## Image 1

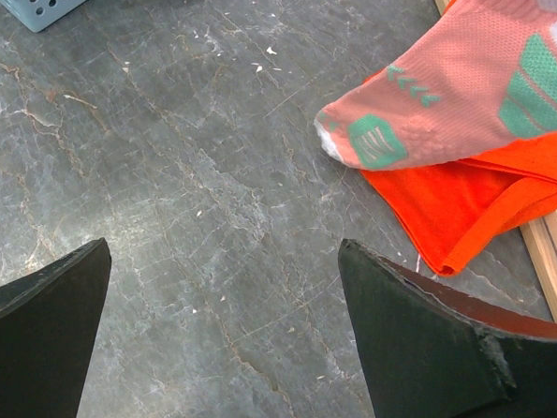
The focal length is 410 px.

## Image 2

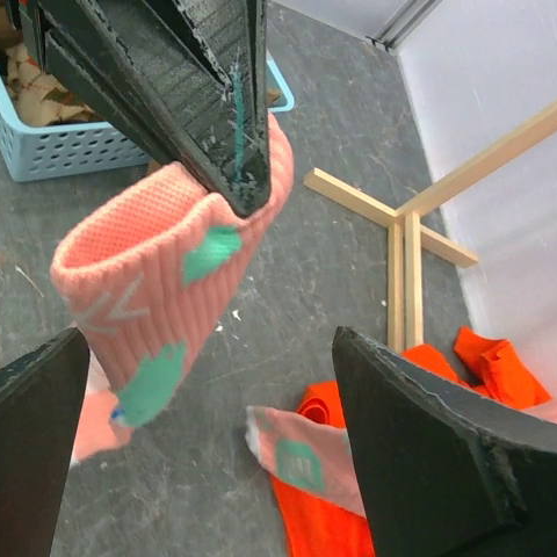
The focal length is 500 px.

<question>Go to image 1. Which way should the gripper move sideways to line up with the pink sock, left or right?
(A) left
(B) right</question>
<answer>(B) right</answer>
